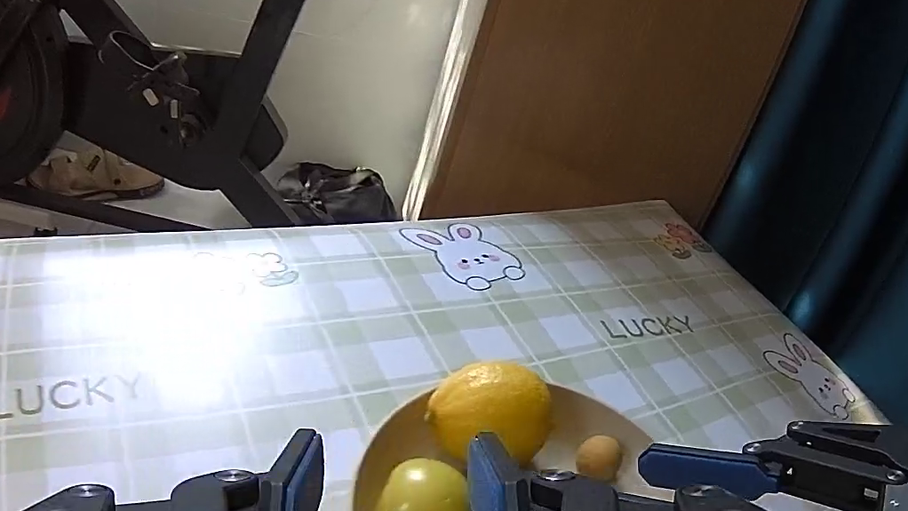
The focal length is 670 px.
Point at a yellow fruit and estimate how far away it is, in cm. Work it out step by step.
Pixel: (505, 401)
Edges: (427, 408), (550, 415)
Apparent size = sqrt((550 - 427)^2 + (415 - 408)^2) = 123 px
Actual size ≈ 6.1 cm
Distance = focal length * actual size / apparent size = 670 * 6.1 / 123 = 33.2 cm
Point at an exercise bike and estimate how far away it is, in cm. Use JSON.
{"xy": [190, 115], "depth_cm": 100.2}
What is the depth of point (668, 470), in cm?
25.2
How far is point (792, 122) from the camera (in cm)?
57.1
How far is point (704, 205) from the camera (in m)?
0.680
